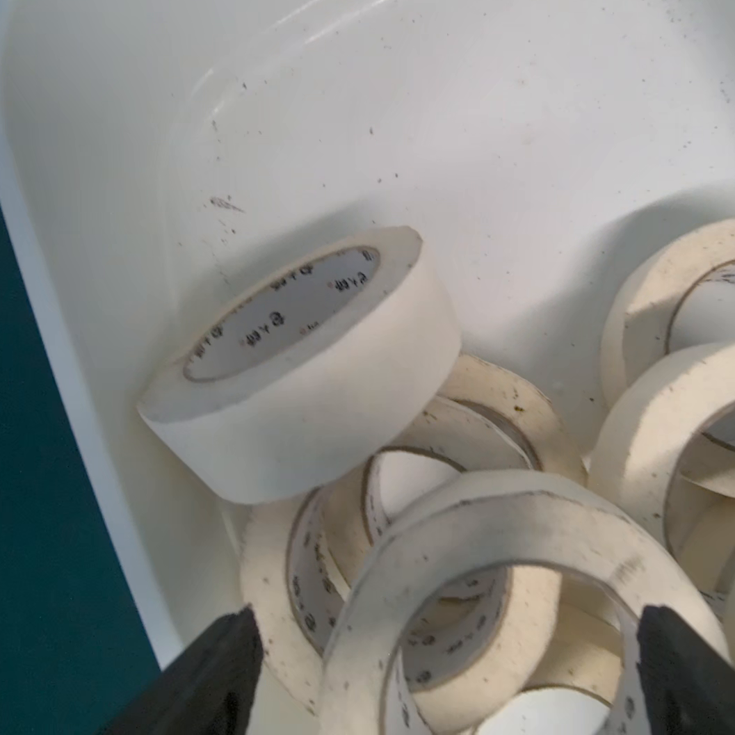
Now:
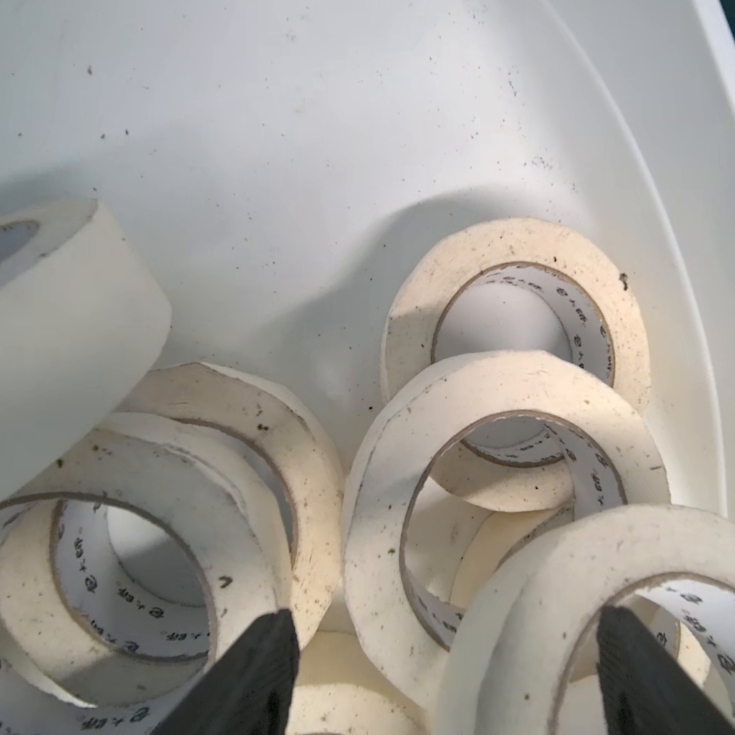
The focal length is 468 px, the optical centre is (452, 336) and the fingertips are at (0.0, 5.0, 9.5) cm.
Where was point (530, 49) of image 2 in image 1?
out of view
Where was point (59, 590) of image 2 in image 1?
[367, 532]
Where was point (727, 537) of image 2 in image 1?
out of view
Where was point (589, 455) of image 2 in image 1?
out of view
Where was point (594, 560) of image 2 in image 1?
out of view
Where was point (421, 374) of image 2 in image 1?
[663, 362]
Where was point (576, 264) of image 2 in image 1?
out of view
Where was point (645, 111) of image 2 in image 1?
out of view
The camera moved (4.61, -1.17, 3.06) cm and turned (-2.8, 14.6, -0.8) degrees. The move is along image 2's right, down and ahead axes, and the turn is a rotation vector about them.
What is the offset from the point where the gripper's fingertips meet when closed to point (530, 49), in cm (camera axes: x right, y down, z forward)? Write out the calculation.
In image 1: out of view, so can't triangulate
Depth by eye ≈ 21.6 cm
Right of the camera ≈ 3.7 cm
Down from the camera ≈ -12.4 cm
Offset = (right, down, depth) - fingertips = (3.7, -12.4, 21.6) - (0.0, 5.0, 9.5) = (3.7, -17.4, 12.1) cm
If I closed now, would that point be between the fingertips? no
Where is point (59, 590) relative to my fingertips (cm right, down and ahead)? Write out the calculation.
In image 1: (367, 532)
Lens distortion: small
With the camera's turn undone = (367, 532) rotated by (2.8, -14.6, 0.8) degrees = (235, 519)
Disparity in x = 235 - 59 = 176 px
Pixels from centre = 235 - 452 = -217 px
Depth = (focal length × move right - pixels from centre × move ahead) / disparity = (468 × 4.61 - (-217) × 3.06) / 176 = (2157.48 - (-664.02)) / 176 = 2821.5 / 176 = 16.0 cm
Right of the camera ≈ -13.5 cm
Down from the camera ≈ 8.2 cm
Offset = (right, down, depth) - fingertips = (-13.5, 8.2, 16.0) - (0.0, 5.0, 9.5) = (-13.5, 3.2, 6.5) cm
If I closed now, would that point be between the fingertips? no
